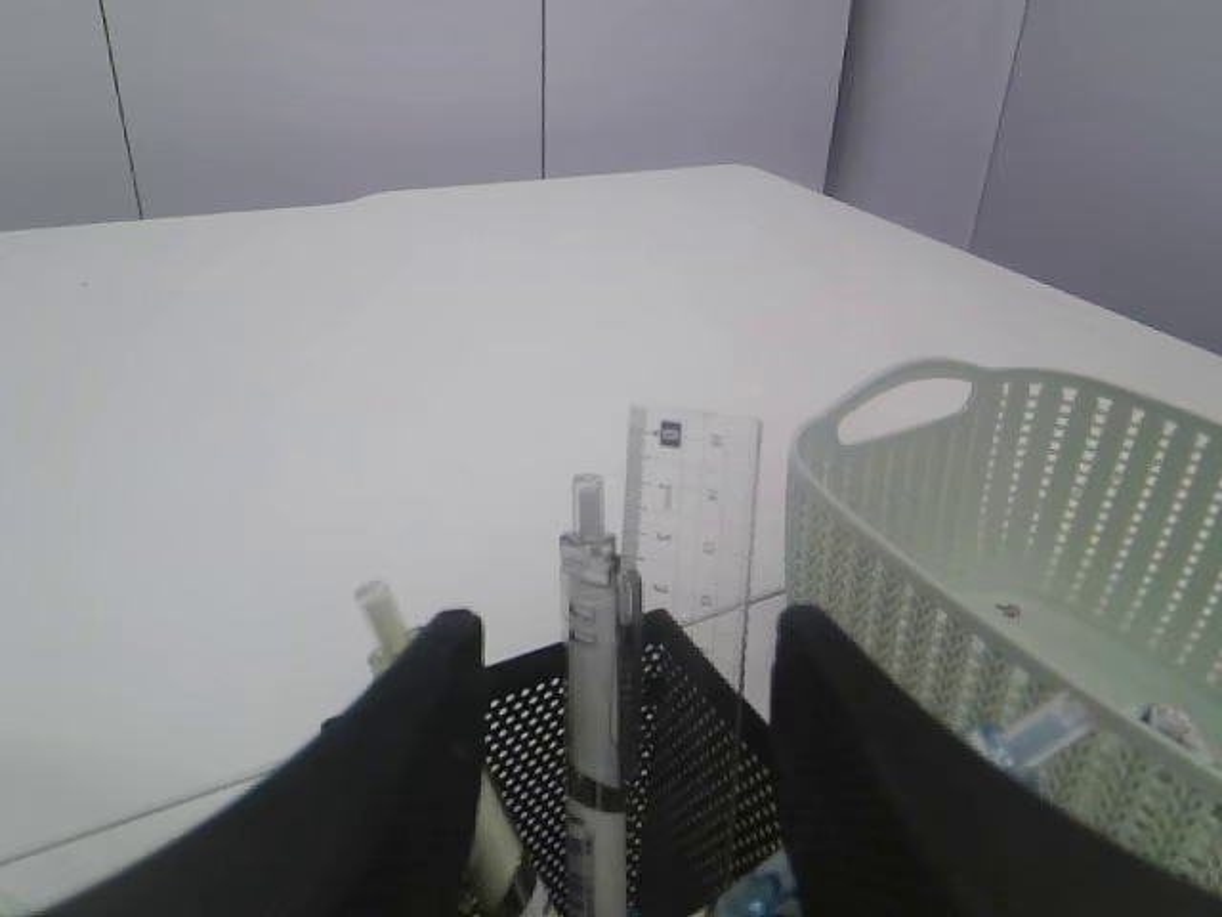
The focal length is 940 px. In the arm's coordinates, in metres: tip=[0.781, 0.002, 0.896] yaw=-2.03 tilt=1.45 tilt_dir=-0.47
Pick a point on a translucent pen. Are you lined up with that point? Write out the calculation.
Translucent pen: pixel (587, 667)
Spot straight below the gripper: below the picture
Error right in the picture ~ -0.005 m
Error up in the picture ~ 0.042 m
Picture right, in the arm's axes = (cos(yaw), sin(yaw)) = (cos(-2.03), sin(-2.03)) = (-0.443, -0.896)
Picture up, in the arm's axes = (-sin(yaw), cos(yaw)) = (0.896, -0.443)
Move = error right * picture right + error up * picture up = -0.005 * (-0.443, -0.896) + 0.042 * (0.896, -0.443) = (0.040, -0.014) m
Goal = tip + move = (0.781, 0.002) + (0.040, -0.014) = (0.821, -0.012) m
Distance to move = sqrt(0.040**2 + (-0.014)**2) = 0.042 m
Lined up (within 0.02 m)? 0.042 >= 0.02, so no
